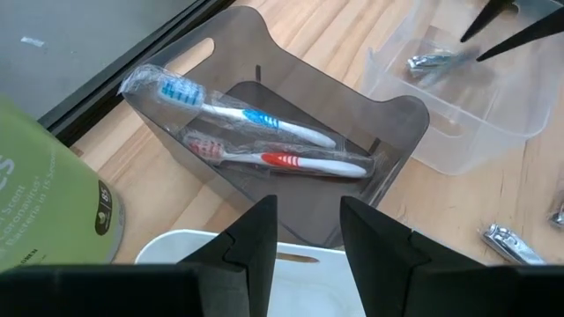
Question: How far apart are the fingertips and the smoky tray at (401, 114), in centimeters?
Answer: Distance is 14.8 cm.

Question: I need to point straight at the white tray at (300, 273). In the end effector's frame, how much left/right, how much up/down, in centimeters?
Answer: Shift 0.1 cm to the right and 8.7 cm down.

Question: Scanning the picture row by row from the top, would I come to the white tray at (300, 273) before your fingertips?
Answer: No.

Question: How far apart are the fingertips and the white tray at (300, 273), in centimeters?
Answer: Distance is 10.8 cm.

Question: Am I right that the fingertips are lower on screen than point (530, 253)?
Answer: No.

